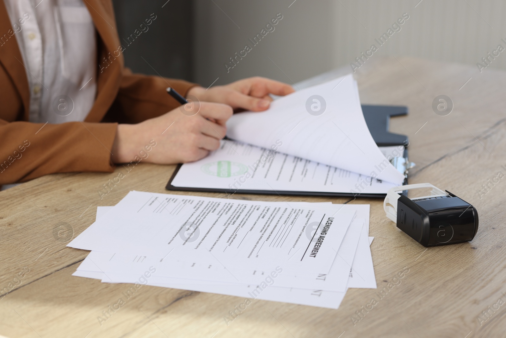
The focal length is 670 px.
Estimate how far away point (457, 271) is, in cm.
62.4
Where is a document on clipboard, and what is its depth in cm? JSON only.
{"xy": [304, 147], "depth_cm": 82.5}
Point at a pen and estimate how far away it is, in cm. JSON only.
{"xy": [182, 99], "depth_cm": 89.7}
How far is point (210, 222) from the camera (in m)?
0.694
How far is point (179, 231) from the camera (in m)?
0.681
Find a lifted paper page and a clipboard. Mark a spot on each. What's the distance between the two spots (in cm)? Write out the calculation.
Lifted paper page: pixel (317, 129), depth: about 82.7 cm
Clipboard: pixel (378, 135), depth: about 90.0 cm
Difference in the image plane: about 8.8 cm
Depth difference = 90.0 - 82.7 = 7.3 cm
Total distance = sqrt(difference in the image plane^2 + depth difference^2) = sqrt(8.8^2 + 7.3^2) = 11.4 cm
